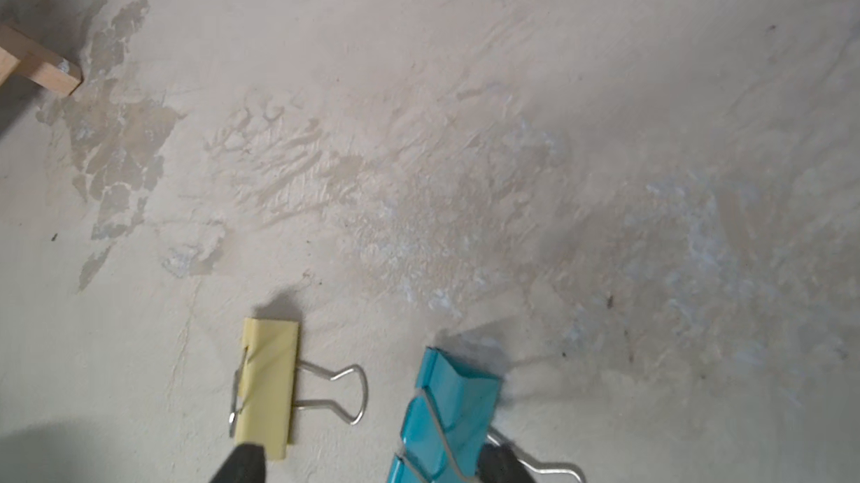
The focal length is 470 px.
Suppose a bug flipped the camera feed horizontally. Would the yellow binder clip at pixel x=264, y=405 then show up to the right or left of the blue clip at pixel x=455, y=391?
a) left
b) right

b

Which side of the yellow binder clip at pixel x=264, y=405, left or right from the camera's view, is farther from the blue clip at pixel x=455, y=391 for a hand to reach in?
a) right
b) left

b

